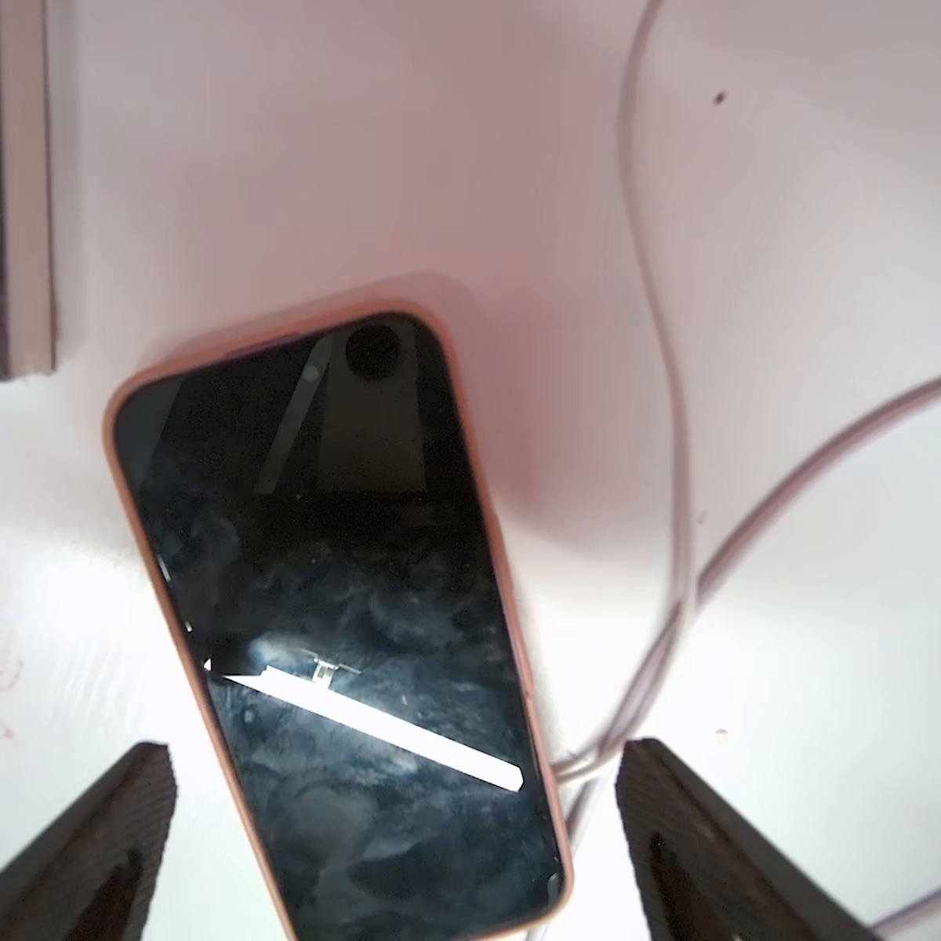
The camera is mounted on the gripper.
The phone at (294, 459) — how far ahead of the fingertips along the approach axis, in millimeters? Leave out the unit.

38

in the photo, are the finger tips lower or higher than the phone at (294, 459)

lower

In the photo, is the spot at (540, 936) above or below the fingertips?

below

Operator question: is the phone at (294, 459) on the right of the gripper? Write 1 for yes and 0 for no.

0

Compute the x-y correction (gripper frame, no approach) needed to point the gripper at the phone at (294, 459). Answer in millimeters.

left: 22; up: 39

